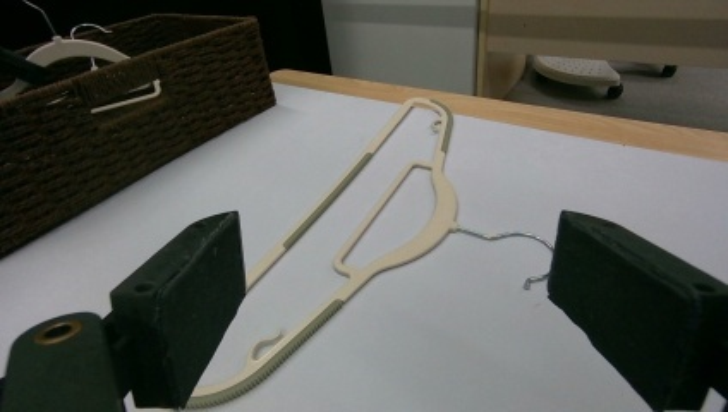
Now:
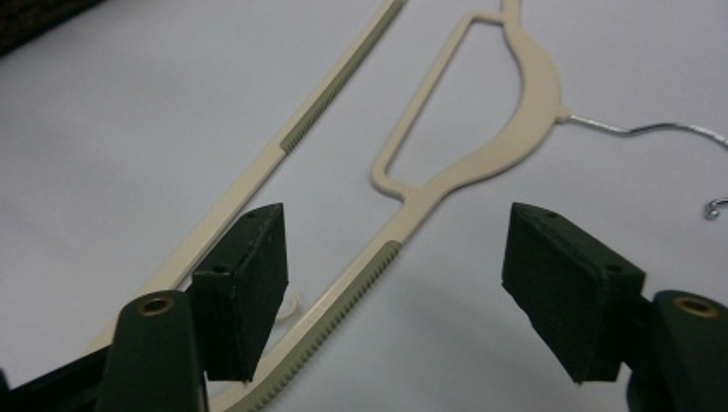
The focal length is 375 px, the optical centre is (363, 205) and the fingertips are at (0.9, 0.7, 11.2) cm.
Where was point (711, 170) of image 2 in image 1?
[537, 261]
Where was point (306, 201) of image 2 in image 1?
[293, 278]
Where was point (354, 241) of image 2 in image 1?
[317, 300]
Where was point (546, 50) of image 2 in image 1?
[455, 185]
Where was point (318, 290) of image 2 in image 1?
[292, 326]
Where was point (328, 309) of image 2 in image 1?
[294, 338]
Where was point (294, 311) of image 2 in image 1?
[278, 336]
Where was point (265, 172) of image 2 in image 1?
[270, 261]
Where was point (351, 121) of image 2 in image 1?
[327, 230]
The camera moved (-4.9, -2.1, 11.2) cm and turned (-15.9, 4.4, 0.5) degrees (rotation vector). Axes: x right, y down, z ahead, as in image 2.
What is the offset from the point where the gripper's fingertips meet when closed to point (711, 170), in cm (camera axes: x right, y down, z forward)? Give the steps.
In image 1: (537, 261)
Lens distortion: small
Corrected for the turn = (537, 261) rotated by (15.9, -4.4, -0.5) degrees = (503, 155)
Disparity in x = 503 − 711 = -208 px
Pixels from centre = 503 − 363 = 140 px
Depth = (focal length × move right − pixels from centre × move ahead) / disparity = (375 × (-4.9) − 140 × 11.2) / (-208) = (-1837.5 − 1568) / (-208) = -3405.5 / (-208) = 16.4 cm
Right of the camera ≈ 15.4 cm
Down from the camera ≈ -1.5 cm
From the fingertips = (right, down, depth) − fingertips = (15.4, -1.5, 16.4) − (0.9, 0.7, 11.2) = (14.5, -2.2, 5.2) cm
Between the fingers? no
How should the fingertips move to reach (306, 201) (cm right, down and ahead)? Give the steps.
In image 1: (293, 278)
Lens distortion: small
Corrected for the turn = (293, 278) rotated by (15.9, -4.4, -0.5) degrees = (264, 174)
Disparity in x = 264 − 306 = -42 px
Pixels from centre = 264 − 363 = -99 px
Depth = (focal length × move right − pixels from centre × move ahead) / disparity = (375 × (-4.9) − (-99) × 11.2) / (-42) = (-1837.5 − (-1108.8)) / (-42) = -728.7 / (-42) = 17.4 cm
Right of the camera = (x − centre x) × depth / focal length = (306 − 363) × 17.4 / 375 = -2.6 cm
Down from the camera = (y − centre y) × depth / focal length = (201 − 205) × 17.4 / 375 = -0.2 cm
From the fingertips = (right, down, depth) − fingertips = (-2.6, -0.2, 17.4) − (0.9, 0.7, 11.2) = (-3.5, -0.9, 6.2) cm
Between the fingers? no
